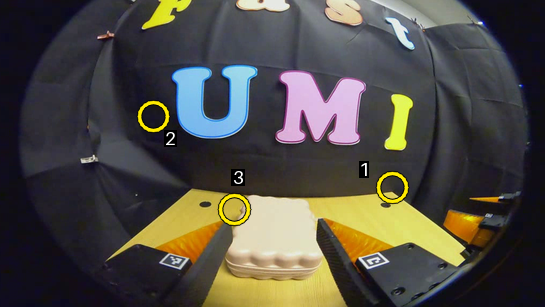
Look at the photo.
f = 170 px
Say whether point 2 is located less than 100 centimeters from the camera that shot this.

yes

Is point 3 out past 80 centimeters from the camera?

no

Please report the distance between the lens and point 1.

75 centimeters

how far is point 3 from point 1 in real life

81 centimeters

